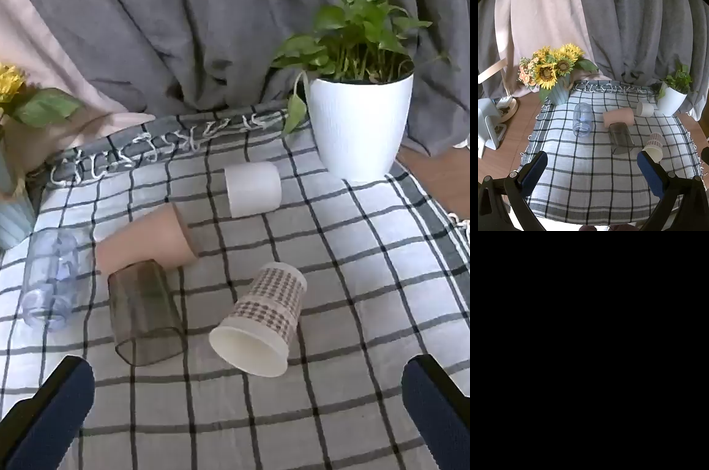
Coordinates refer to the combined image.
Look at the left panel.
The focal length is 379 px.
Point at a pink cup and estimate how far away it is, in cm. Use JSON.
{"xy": [150, 243], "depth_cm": 40.4}
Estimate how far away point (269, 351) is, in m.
0.317
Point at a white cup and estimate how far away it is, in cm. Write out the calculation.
Location: (252, 189)
Opposite edges: (226, 192), (280, 184)
Size in the image = √((280 − 226)² + (192 − 184)²) = 55 px
Actual size ≈ 6.7 cm
Depth = focal length × actual size ÷ size in the image = 379 × 6.7 ÷ 55 = 46.2 cm
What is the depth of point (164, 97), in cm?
56.0
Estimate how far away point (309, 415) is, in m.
0.316
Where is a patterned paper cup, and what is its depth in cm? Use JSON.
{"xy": [260, 320], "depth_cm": 31.5}
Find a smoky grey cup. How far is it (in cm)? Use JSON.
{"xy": [144, 314], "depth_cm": 34.9}
